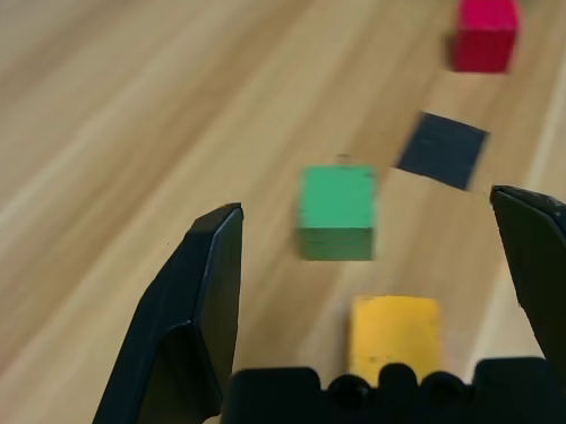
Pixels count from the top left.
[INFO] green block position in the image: x=336, y=210
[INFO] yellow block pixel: x=396, y=339
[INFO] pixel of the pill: no pill visible
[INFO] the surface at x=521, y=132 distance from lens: 11.3 inches
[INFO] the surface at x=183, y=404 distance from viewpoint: 3.3 inches
